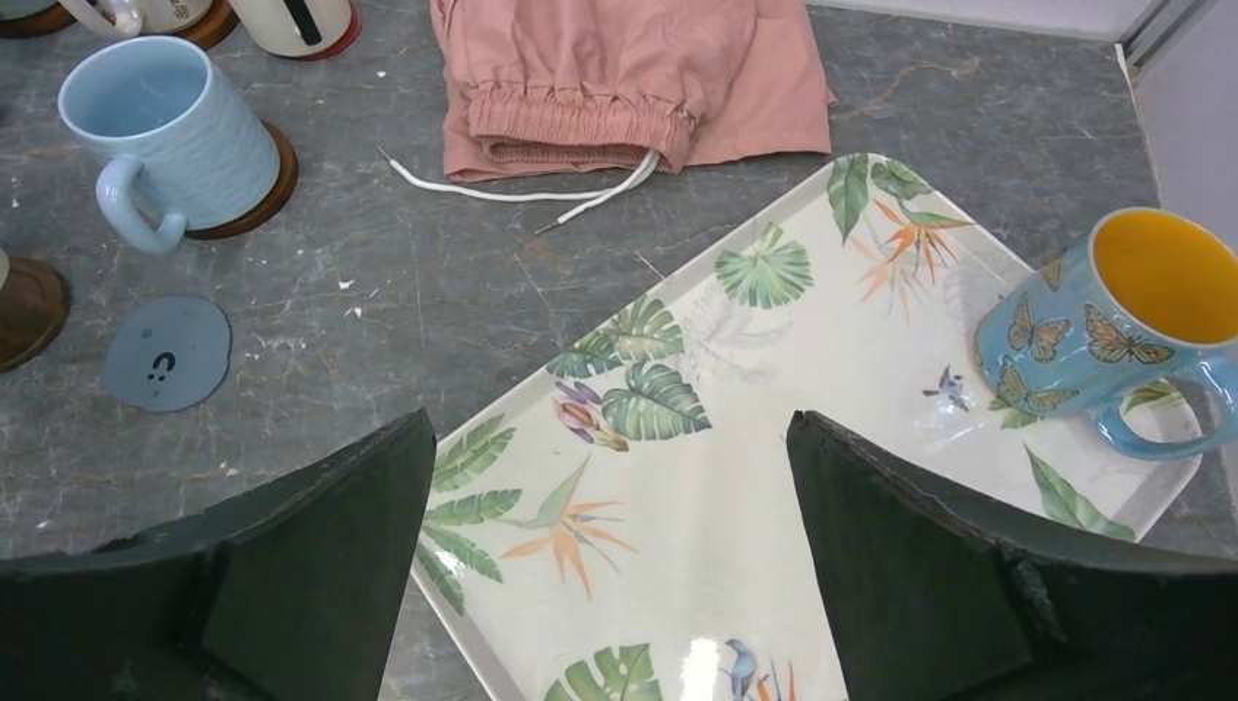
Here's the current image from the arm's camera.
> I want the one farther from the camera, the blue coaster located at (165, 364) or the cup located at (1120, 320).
blue coaster
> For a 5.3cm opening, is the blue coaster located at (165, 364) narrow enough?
No
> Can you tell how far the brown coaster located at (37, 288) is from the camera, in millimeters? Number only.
435
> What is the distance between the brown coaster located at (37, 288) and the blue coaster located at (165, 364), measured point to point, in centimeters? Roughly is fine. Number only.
11
